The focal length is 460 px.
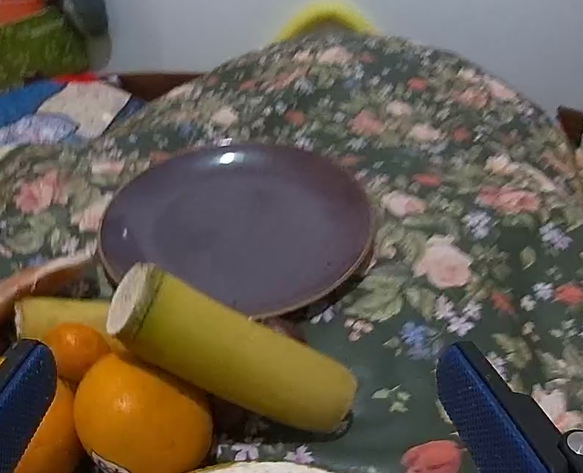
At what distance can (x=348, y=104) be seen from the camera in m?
0.578

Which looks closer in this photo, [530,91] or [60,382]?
[60,382]

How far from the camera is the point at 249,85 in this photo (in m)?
0.663

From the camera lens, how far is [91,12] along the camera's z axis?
57.42 inches

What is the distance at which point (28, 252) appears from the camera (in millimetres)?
300

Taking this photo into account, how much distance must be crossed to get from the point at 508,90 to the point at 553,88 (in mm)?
989

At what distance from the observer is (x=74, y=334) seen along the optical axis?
19.4 cm

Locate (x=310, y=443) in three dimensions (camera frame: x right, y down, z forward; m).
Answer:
(0.010, 0.096, 0.198)

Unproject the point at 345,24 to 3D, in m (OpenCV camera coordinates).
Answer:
(0.191, -0.704, 1.405)

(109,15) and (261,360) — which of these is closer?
(261,360)

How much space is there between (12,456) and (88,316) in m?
0.154

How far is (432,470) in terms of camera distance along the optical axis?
18.3 centimetres

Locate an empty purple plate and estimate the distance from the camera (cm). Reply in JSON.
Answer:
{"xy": [237, 226], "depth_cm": 33.2}

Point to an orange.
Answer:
(38, 440)

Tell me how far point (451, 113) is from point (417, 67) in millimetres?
137

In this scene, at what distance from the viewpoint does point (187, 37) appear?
156.7 centimetres

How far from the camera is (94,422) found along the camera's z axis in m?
0.158

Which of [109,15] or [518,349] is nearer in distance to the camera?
[518,349]

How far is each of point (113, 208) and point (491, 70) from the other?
1.441 meters
